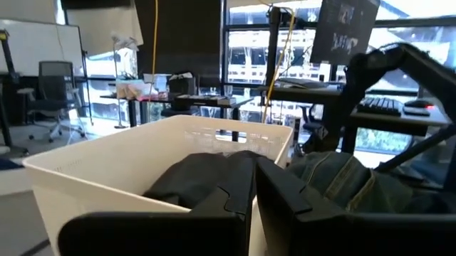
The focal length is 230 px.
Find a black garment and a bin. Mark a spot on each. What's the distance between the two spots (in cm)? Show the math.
Black garment: pixel (187, 182), depth ~ 39.7 cm
Bin: pixel (100, 175), depth ~ 38.4 cm
Offset in the image plane ~ 14.4 cm
Depth offset = 39.7 - 38.4 = 1.3 cm
Distance = sqrt(offset in the image plane**2 + depth offset**2) = sqrt(14.4**2 + 1.3**2) = 14.5 cm
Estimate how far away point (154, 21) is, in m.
3.743
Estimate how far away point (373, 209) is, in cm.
32.3
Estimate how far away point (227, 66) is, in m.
3.650
